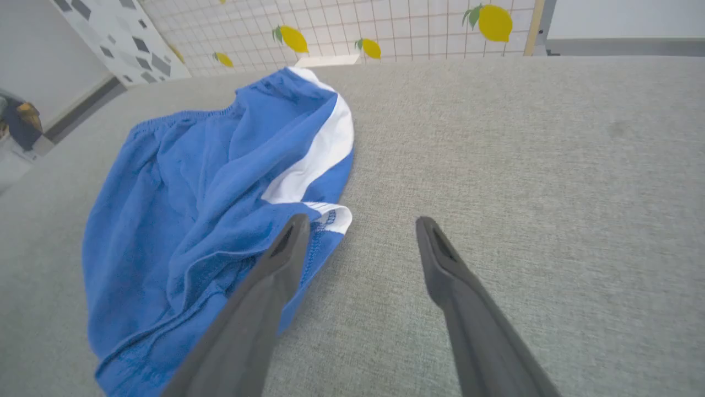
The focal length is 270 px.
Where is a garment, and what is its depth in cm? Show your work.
Pixel: (231, 169)
Opposite edges: (84, 283), (344, 184)
Apparent size = √((344 - 84)² + (283 - 184)²) = 278 px
True size ≈ 20.1 cm
Distance = focal length · true size / apparent size = 270 · 20.1 / 278 = 19.5 cm
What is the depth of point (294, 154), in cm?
20.0
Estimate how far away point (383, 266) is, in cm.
16.7
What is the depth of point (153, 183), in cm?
23.8
